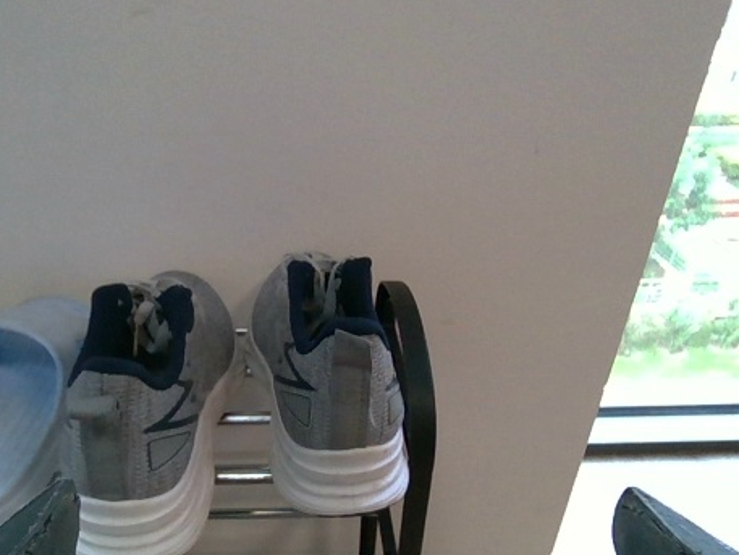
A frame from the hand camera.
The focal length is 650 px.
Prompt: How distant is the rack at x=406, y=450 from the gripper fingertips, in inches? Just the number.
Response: 10.4

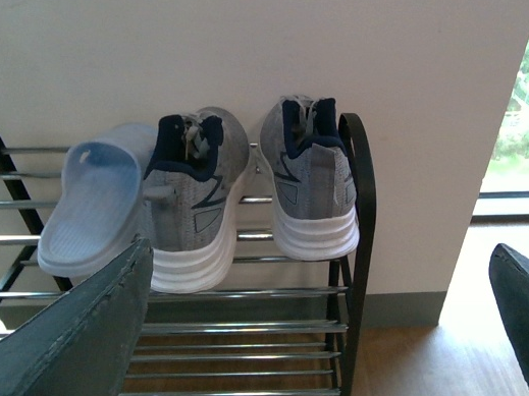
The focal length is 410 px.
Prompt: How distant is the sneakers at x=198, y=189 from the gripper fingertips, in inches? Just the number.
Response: 9.8

